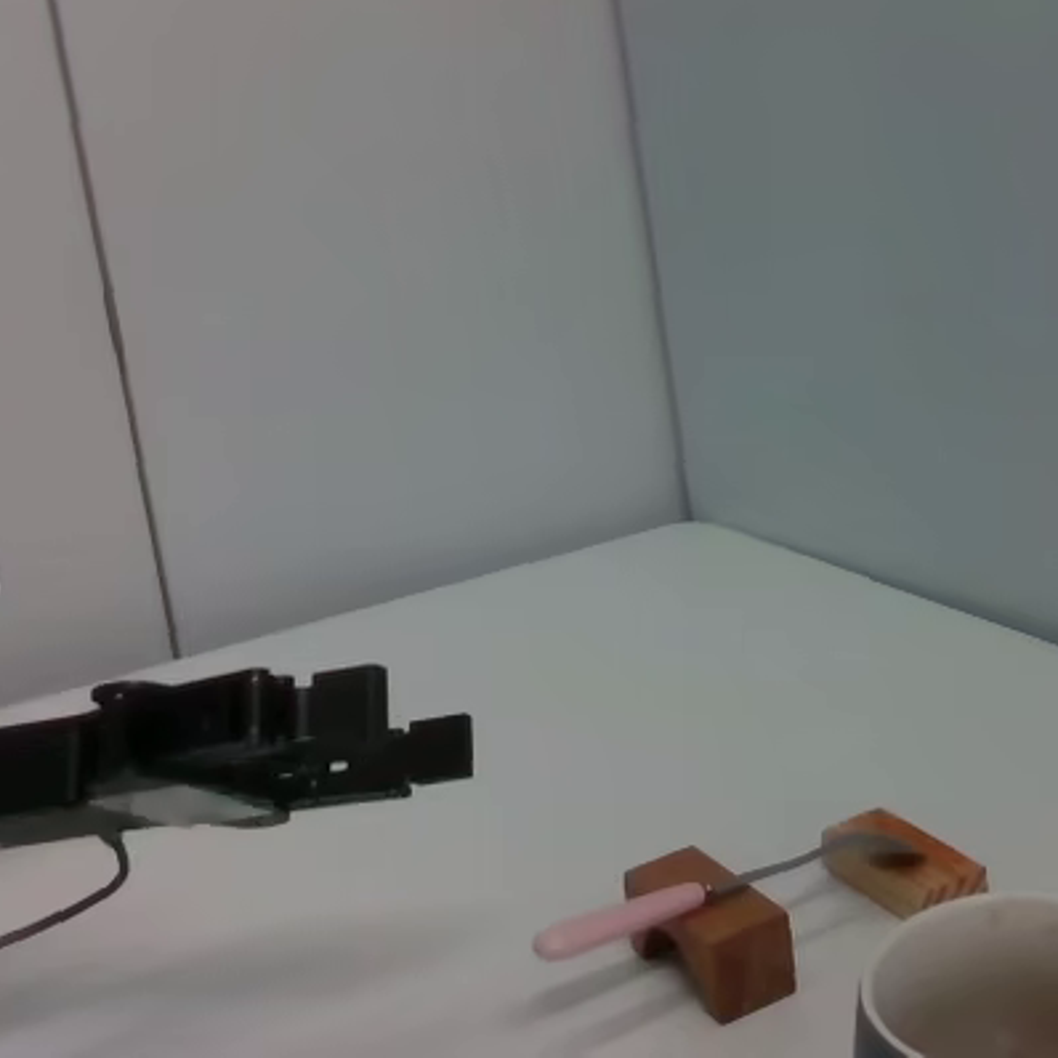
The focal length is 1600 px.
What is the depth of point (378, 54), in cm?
95.1
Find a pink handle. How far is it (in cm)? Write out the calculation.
Location: (602, 926)
Edges: (535, 950), (705, 888)
Span in the image = √((705 - 535)² + (950 - 888)²) = 181 px
Real span ≈ 5.8 cm
Depth = focal length × real span / span in the image = 1600 × 5.8 / 181 = 51.3 cm
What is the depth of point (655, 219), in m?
1.04
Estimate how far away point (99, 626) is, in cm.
92.2
